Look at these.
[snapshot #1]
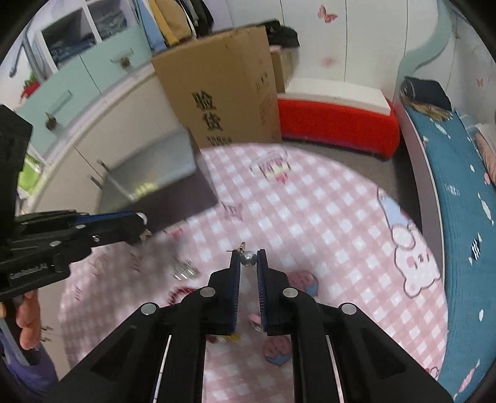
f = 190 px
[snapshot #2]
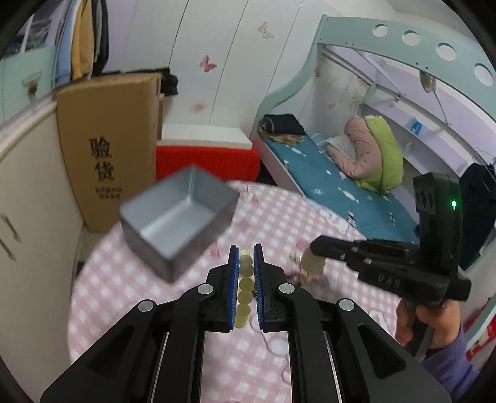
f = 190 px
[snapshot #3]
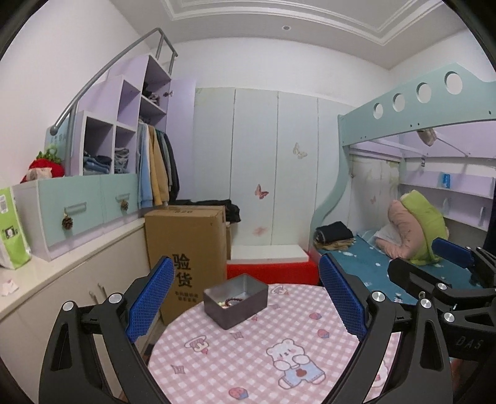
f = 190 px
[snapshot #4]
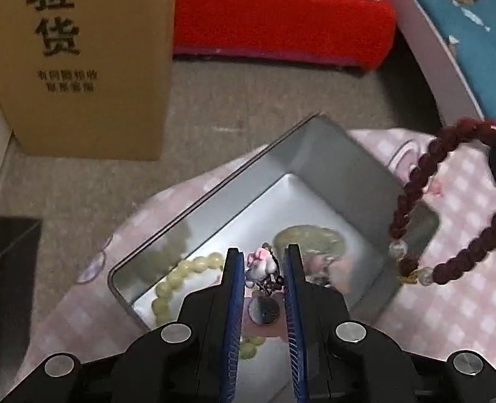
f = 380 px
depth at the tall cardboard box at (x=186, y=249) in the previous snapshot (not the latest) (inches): 40
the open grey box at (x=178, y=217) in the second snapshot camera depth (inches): 11
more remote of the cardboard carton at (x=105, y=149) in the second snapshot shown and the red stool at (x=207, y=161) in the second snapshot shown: red stool
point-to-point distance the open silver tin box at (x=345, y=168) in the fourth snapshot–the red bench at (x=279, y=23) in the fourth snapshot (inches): 40
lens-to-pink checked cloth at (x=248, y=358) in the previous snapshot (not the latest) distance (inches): 11
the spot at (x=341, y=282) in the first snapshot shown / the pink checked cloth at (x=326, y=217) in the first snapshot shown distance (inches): 3
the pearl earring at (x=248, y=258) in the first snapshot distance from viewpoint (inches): 5
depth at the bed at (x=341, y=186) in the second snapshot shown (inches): 47
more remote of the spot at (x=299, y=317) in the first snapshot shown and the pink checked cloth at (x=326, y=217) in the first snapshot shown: pink checked cloth at (x=326, y=217) in the first snapshot shown
